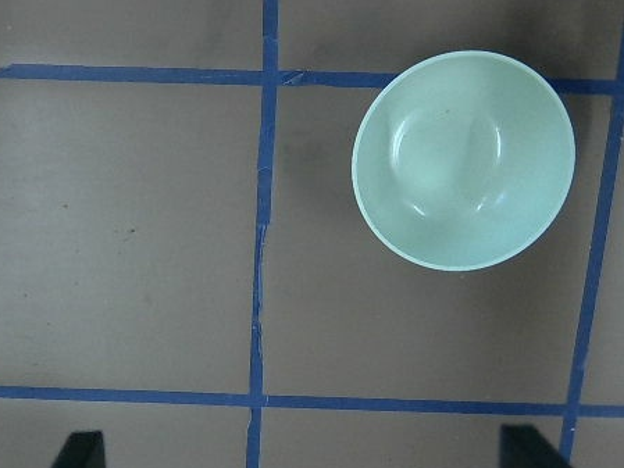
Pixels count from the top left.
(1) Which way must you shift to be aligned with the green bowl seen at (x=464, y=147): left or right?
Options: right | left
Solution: right
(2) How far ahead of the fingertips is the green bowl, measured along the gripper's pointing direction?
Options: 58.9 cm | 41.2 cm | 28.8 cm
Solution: 28.8 cm
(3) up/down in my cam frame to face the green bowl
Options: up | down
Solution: up
